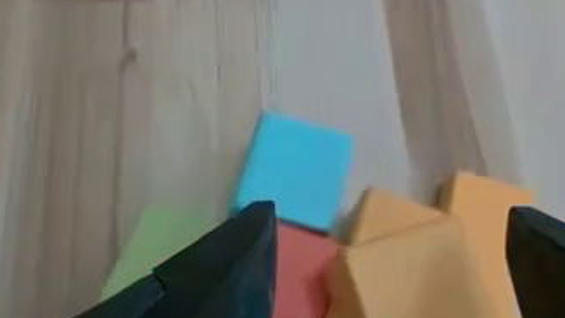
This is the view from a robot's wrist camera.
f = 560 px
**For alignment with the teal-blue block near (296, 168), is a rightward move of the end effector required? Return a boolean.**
False

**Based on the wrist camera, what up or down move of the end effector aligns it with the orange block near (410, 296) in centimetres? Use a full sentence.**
From the hand camera's perspective, the orange block near (410, 296) is offset from the gripper centerline by 2.1 cm down.

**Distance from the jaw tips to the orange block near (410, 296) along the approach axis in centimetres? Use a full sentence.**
The forward offset of the orange block near (410, 296) from the gripper's fingertips along the gripper's axis is 0.6 cm.

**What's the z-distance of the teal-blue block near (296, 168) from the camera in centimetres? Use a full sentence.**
From the viewpoint of this photo, the teal-blue block near (296, 168) is 16.1 cm away.

